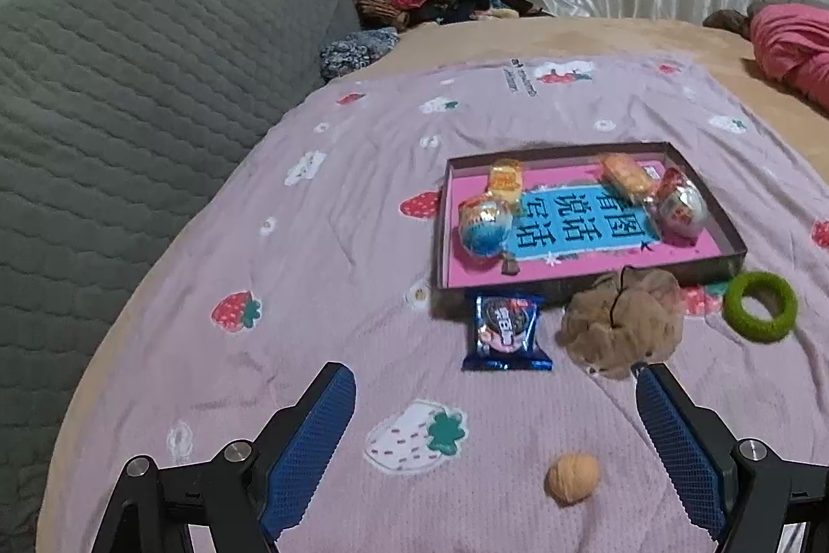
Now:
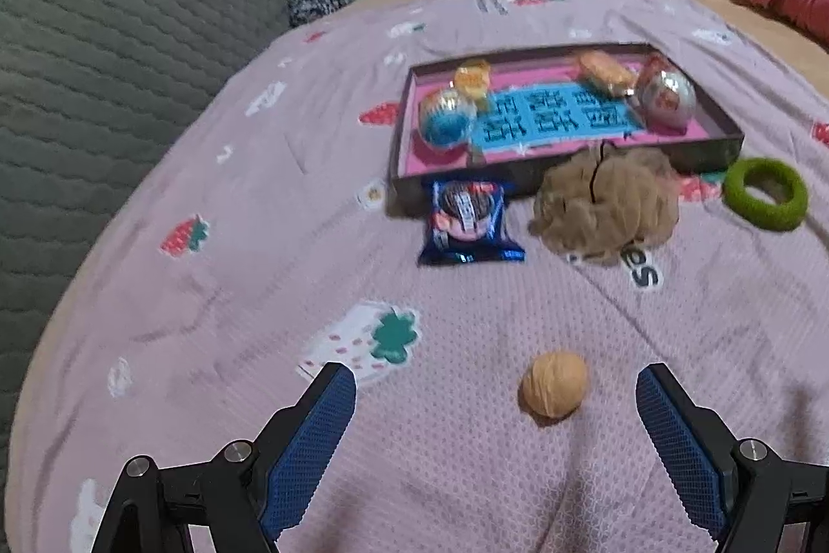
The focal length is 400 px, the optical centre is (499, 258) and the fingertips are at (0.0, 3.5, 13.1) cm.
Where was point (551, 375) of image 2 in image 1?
[572, 473]
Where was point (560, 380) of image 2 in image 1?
[578, 477]
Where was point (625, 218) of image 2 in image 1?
[637, 342]
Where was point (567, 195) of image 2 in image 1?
[590, 318]
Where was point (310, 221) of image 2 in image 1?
[361, 314]
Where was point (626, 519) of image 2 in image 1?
out of view
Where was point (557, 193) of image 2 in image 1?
[582, 315]
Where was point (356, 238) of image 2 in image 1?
[406, 338]
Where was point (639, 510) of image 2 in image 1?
out of view
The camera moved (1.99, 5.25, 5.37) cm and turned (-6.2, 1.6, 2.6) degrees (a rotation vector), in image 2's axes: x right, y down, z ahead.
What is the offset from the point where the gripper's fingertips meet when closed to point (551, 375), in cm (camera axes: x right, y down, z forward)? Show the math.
Match in image 1: (572, 473)
Lens distortion: too large to triangulate
Depth ≈ 18.6 cm
Right of the camera ≈ 2.5 cm
Down from the camera ≈ 5.6 cm
Offset = (right, down, depth) - fingertips = (2.5, 5.6, 18.6) - (0.0, 3.5, 13.1) = (2.5, 2.1, 5.5) cm
Between the fingers? no
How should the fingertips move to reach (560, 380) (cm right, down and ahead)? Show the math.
Match in image 1: (578, 477)
Lens distortion: too large to triangulate
Depth ≈ 18.3 cm
Right of the camera ≈ 2.9 cm
Down from the camera ≈ 5.8 cm
Offset = (right, down, depth) - fingertips = (2.9, 5.8, 18.3) - (0.0, 3.5, 13.1) = (2.9, 2.3, 5.2) cm
Between the fingers? no
